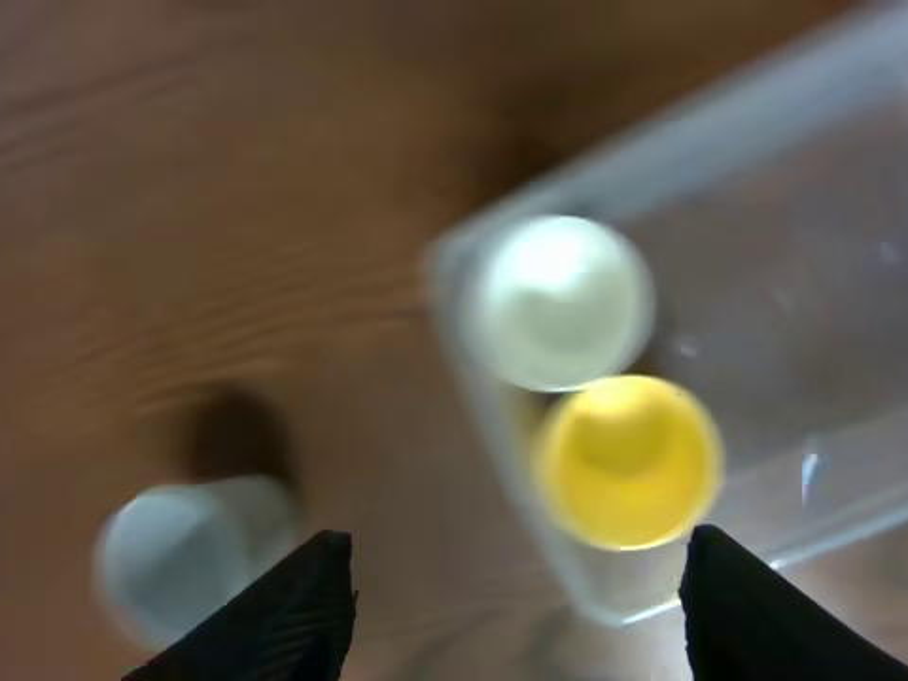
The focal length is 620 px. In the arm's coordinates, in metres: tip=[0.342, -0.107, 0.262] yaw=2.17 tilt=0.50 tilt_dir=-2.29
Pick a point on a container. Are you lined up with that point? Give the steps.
Container: at (829, 199)
Where the gripper would land: (557, 429)
Gap right in the image ≈ 0.148 m
Gap up in the image ≈ 0.122 m
Image right, in the arm's axes = (cos(yaw), sin(yaw)) = (cos(2.17), sin(2.17)) = (-0.564, 0.826)
Image up, in the arm's axes = (-sin(yaw), cos(yaw)) = (-0.826, -0.564)
Move = gap right * image right + gap up * image up = 0.148 * (-0.564, 0.826) + 0.122 * (-0.826, -0.564) = (-0.184, 0.053) m
Target = tip + move = (0.342, -0.107) + (-0.184, 0.053) = (0.158, -0.054) m
Distance to move = sqrt((-0.184)^2 + 0.053^2) = 0.191 m
Lined up (within 0.02 m)? 0.191 >= 0.02, so no
